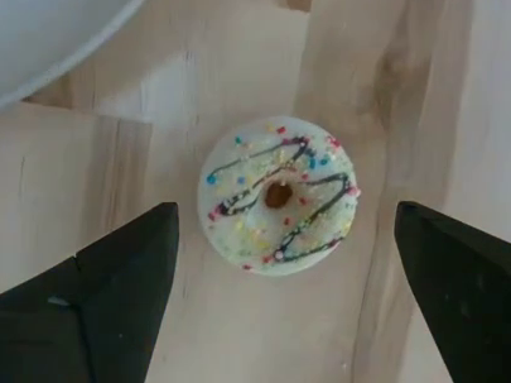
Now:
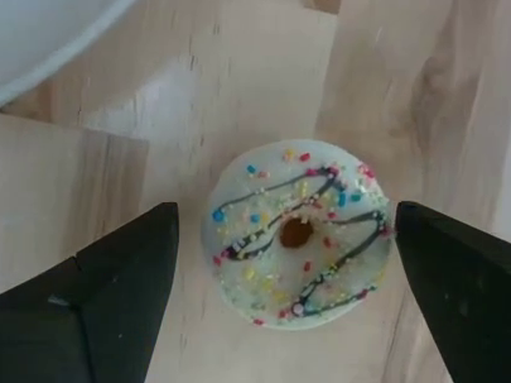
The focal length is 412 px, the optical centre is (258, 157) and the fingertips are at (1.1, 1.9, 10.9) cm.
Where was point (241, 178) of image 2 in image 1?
[230, 148]
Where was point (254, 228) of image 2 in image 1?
[240, 188]
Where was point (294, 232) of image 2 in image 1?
[276, 195]
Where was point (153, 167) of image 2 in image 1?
[156, 144]
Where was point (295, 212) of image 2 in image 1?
[275, 176]
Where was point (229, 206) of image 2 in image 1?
[219, 171]
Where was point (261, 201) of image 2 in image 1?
[246, 166]
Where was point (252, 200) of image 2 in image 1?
[239, 165]
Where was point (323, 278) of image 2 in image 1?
[299, 230]
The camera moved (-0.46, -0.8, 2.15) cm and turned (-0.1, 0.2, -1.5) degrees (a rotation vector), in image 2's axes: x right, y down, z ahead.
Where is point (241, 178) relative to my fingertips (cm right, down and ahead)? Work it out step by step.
Same point in image 1: (230, 148)
Lens distortion: small
With the camera's turn undone = (230, 148) rotated by (0.1, -0.2, 1.5) degrees = (229, 147)
Parallax in y = 147 - 178 = -31 px
Pixels from centre = 147 - 157 = -10 px
Depth = (focal length × move down - pixels from centre × move ahead) / parallax = (412 × (-0.8) - (-10) × 2.15) / (-31) = (-329.6 - (-21.5)) / (-31) = -308.1 / (-31) = 9.9 cm
Right of the camera = (x - centre x) × depth / focal length = (241 - 258) × 9.9 / 412 = -0.4 cm
Down from the camera = (y - centre y) × depth / focal length = (178 - 157) × 9.9 / 412 = 0.5 cm
Offset = (right, down, depth) - fingertips = (-0.4, 0.5, 9.9) - (1.1, 1.9, 10.9) = (-1.5, -1.4, -1.0) cm
Between the fingers? maybe
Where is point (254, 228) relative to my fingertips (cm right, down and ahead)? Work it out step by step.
Same point in image 1: (240, 188)
Lens distortion: small
With the camera's turn undone = (240, 188) rotated by (0.1, -0.2, 1.5) degrees = (238, 187)
Parallax in y = 187 - 228 = -41 px
Pixels from centre = 187 - 157 = 30 px
Depth = (focal length × move down - pixels from centre × move ahead) / parallax = (412 × (-0.8) - 30 × 2.15) / (-41) = (-329.6 - 64.5) / (-41) = -394.1 / (-41) = 9.6 cm
Right of the camera = (x - centre x) × depth / focal length = (254 - 258) × 9.6 / 412 = -0.1 cm
Down from the camera = (y - centre y) × depth / focal length = (228 - 157) × 9.6 / 412 = 1.7 cm
Offset = (right, down, depth) - fingertips = (-0.1, 1.7, 9.6) - (1.1, 1.9, 10.9) = (-1.2, -0.2, -1.3) cm
Between the fingers? yes
